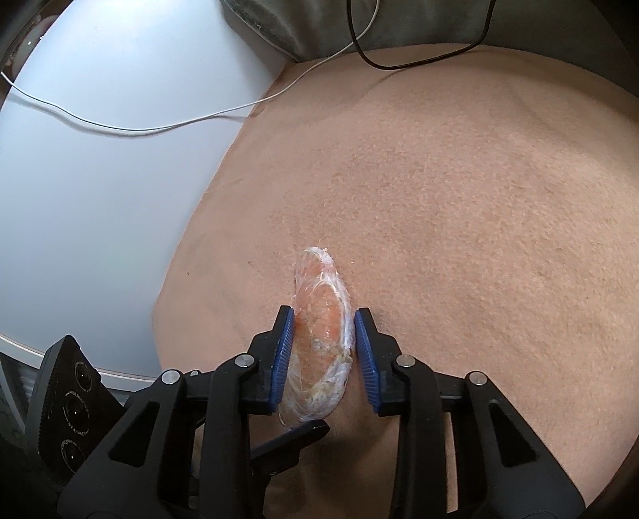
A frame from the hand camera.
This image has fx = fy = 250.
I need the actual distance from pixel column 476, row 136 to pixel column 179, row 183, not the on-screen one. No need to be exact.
13 inches.

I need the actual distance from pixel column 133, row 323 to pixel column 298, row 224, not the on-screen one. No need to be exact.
13 inches.

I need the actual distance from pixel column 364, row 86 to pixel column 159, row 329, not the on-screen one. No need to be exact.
15 inches.

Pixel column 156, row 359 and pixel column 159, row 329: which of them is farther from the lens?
Pixel column 156, row 359.

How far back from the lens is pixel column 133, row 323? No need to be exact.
12 inches.

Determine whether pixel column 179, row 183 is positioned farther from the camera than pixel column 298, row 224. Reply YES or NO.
YES.

